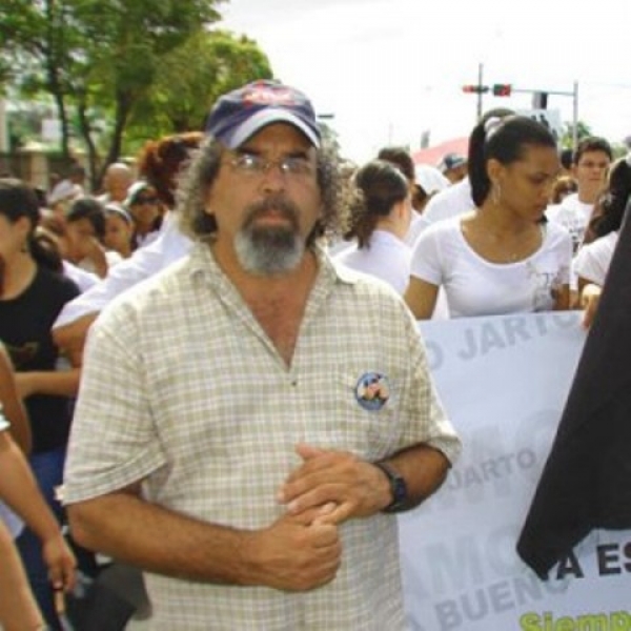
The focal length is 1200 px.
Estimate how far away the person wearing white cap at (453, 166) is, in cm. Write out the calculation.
Edges: (452, 153), (452, 184)
True size ≈ 26.7 cm
Size in the image = 184 - 153 = 31 px
Distance = focal length · true size / size in the image = 1200 · 26.7 / 31 = 1033.5 cm
